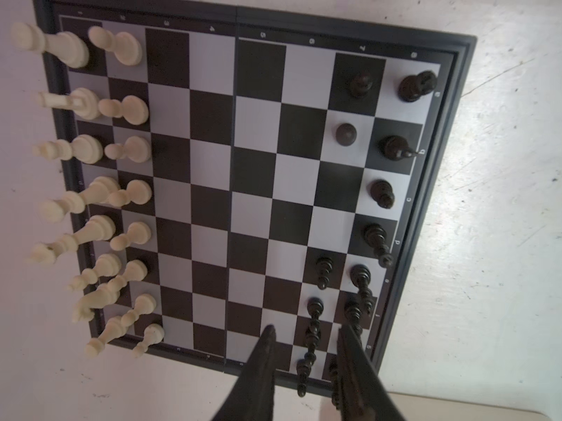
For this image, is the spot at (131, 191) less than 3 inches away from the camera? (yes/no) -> No
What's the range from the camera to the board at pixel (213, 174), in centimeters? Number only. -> 16.0
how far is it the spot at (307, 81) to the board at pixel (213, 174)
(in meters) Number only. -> 0.080
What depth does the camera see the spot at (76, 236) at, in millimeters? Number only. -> 170
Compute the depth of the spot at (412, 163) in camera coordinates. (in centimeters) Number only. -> 13.2
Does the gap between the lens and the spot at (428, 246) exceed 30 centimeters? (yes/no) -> No
